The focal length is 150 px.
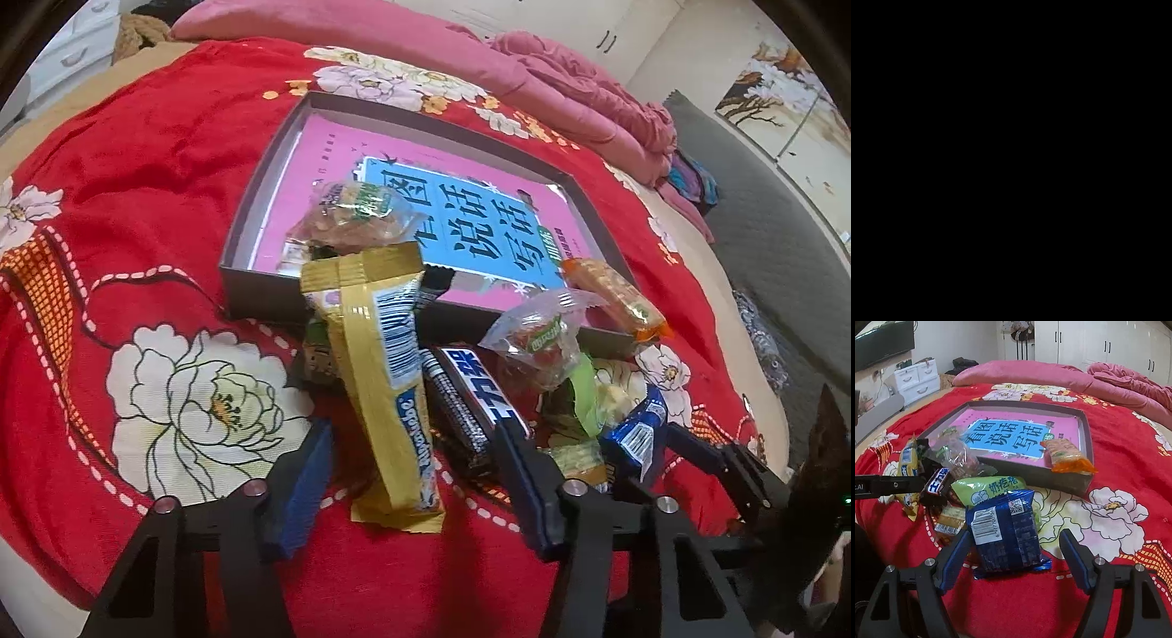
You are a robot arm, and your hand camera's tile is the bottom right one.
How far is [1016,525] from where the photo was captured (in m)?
0.111

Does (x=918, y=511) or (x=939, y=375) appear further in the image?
(x=939, y=375)

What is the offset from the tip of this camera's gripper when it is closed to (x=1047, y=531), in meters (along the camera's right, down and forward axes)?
(0.030, 0.004, 0.012)

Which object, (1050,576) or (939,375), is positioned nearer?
(1050,576)

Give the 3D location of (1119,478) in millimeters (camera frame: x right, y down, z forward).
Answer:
(160, -4, 184)

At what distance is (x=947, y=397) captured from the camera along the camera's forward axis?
1.683 ft

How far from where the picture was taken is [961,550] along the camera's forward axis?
0.087 metres

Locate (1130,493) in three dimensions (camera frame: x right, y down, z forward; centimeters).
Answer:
(15.9, 1.6, 15.7)

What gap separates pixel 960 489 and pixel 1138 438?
0.380m

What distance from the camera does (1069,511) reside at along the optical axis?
0.155 meters

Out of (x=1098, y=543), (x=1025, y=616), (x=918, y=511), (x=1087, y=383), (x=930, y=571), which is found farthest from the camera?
(x=1087, y=383)

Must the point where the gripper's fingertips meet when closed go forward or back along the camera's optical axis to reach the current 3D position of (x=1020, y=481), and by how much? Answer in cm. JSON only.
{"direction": "forward", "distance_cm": 5.1}

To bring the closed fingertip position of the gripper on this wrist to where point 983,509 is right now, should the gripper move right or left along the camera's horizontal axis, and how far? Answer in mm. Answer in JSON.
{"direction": "left", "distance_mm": 28}

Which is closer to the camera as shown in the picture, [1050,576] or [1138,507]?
[1050,576]

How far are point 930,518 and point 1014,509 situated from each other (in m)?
0.115

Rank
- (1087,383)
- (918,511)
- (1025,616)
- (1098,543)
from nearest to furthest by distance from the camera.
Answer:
1. (1025,616)
2. (1098,543)
3. (918,511)
4. (1087,383)

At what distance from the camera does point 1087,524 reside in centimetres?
13.8

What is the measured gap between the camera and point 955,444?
0.514 ft

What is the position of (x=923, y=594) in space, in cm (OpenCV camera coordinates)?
(-4.2, 5.1, 4.3)

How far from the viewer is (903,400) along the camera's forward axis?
0.975 metres

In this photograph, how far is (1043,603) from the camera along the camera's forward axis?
0.090 metres

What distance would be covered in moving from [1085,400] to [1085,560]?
0.515 metres

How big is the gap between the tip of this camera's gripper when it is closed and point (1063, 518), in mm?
55

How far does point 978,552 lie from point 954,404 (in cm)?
48.4

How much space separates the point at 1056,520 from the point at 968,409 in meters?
0.366

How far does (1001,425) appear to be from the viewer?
0.986 ft

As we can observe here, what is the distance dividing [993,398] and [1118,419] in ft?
1.251
